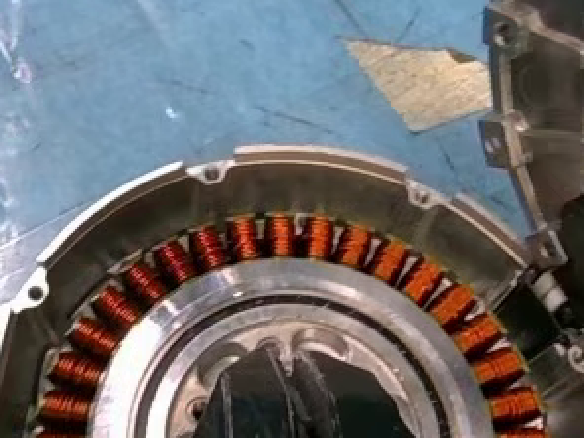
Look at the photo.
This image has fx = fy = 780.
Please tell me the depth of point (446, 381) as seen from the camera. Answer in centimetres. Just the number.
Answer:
12.4
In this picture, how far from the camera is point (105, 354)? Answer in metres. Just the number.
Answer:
0.120
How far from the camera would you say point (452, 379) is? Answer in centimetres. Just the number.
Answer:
12.4
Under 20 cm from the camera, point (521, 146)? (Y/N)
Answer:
Y
